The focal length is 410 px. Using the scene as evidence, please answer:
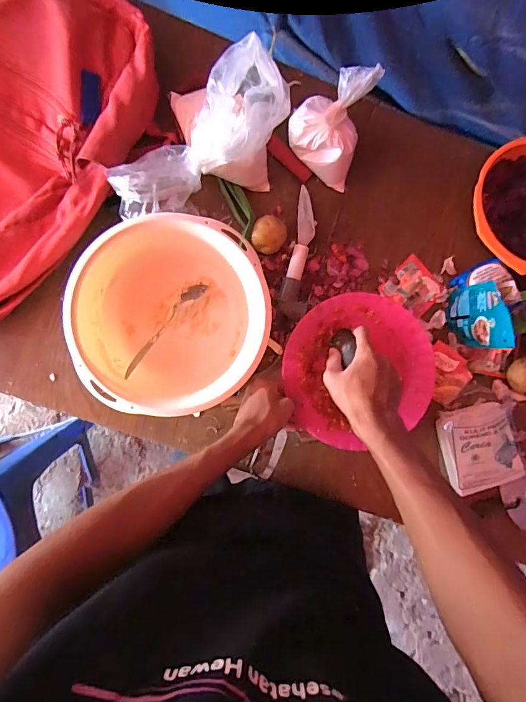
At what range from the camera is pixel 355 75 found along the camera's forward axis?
1.609 feet

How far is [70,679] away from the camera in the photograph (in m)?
0.20

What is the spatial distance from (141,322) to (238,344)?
0.487ft

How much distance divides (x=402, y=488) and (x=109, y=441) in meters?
1.12

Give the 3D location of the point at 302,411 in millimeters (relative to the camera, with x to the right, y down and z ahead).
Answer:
(56, 86, 582)

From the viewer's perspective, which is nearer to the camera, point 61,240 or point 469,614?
point 469,614

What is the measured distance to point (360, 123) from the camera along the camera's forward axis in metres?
0.63

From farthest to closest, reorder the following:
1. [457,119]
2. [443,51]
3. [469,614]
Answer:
[457,119]
[443,51]
[469,614]

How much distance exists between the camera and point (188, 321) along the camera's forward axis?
59.9 cm

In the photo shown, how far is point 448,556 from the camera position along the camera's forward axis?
1.075ft

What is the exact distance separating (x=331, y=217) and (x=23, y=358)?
50.1 centimetres

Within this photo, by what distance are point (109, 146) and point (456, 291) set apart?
54.1cm

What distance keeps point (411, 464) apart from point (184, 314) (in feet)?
1.18

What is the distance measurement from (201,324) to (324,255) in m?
0.21

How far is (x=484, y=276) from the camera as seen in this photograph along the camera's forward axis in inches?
24.39

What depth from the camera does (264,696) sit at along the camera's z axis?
0.22 meters

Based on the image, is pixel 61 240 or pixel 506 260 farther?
pixel 506 260

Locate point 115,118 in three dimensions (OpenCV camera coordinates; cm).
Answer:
(-19.1, -30.0, 52.4)

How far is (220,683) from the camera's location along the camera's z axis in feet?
0.70

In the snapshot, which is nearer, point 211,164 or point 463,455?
point 211,164

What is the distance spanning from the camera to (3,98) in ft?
1.80

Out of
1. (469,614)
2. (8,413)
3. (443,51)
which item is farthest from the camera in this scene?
(8,413)

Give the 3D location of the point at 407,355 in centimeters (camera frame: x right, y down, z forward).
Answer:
(21.3, 0.6, 60.2)
